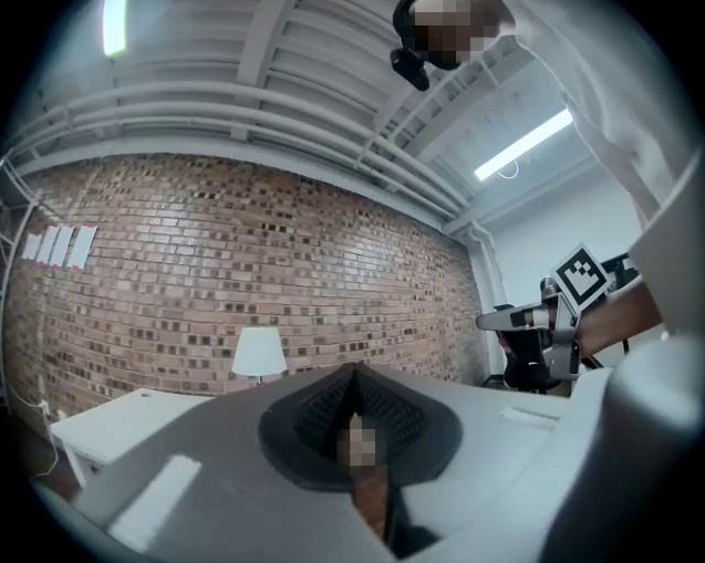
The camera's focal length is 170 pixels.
Which is closest to the camera between the surface at (x=333, y=309) and the surface at (x=407, y=269)? the surface at (x=333, y=309)
Looking at this photo, what's the depth of the surface at (x=403, y=300)? 4.7 feet
If I'm looking through this camera, how far away is the surface at (x=263, y=144)? 3.8 feet
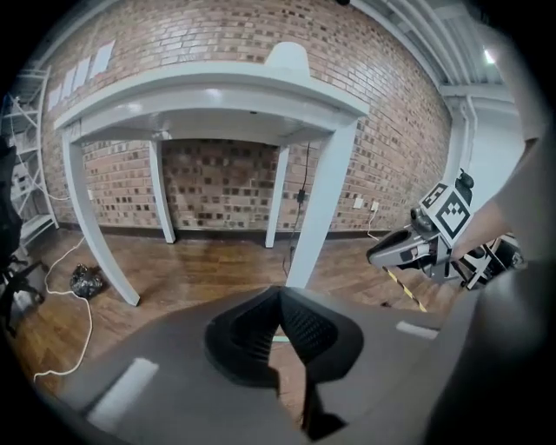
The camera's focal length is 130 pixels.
Which is closest to the camera between the surface at (x=326, y=289) and the surface at (x=241, y=222)? the surface at (x=326, y=289)
Looking at this photo, what's the depth of the surface at (x=201, y=154)? 2.1 feet
If I'm looking through this camera, how far away is the surface at (x=377, y=270)? 2.7 feet
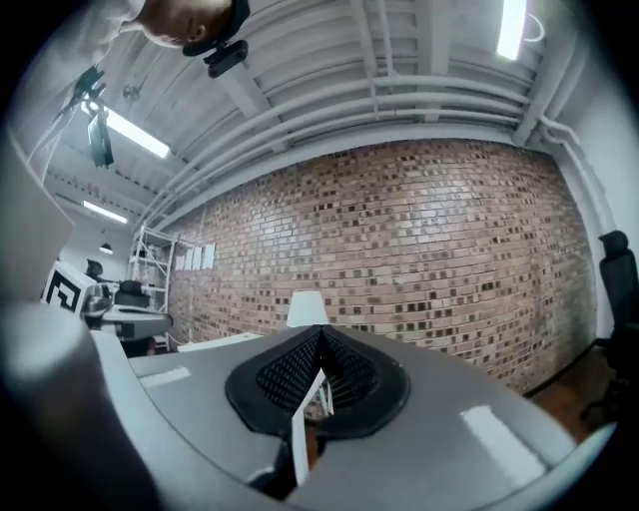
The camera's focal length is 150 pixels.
Which is closest to the camera between the surface at (x=228, y=278) and the surface at (x=375, y=327)? the surface at (x=375, y=327)
Looking at this photo, what's the depth of the surface at (x=399, y=176)? 3.4 feet
If I'm looking through this camera, how far away is the surface at (x=279, y=328)? 3.5 feet
